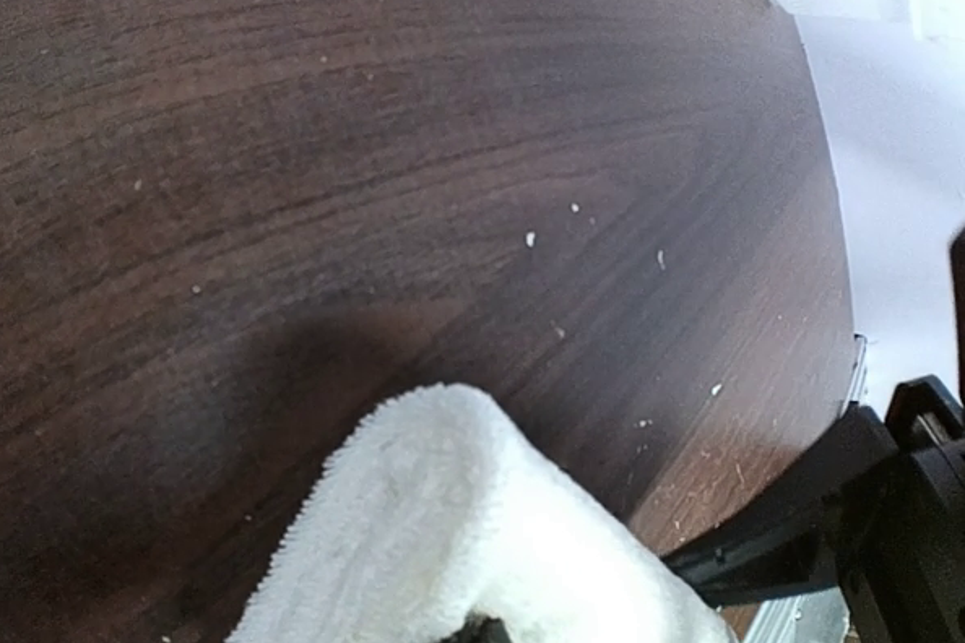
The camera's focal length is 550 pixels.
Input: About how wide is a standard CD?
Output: About 12 centimetres
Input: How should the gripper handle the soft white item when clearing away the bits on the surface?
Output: Hold it firmly and press it lightly flat against the surface while sweeping the bits in one direction.
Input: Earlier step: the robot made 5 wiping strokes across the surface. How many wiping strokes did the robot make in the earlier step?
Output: The robot made 5 wiping strokes.
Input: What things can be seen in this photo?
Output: Dark wood-grain surface, white cloth, pale crumbs, black mechanical parts
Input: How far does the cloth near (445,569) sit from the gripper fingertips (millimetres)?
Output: 27 millimetres
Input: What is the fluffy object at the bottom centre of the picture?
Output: A white cloth
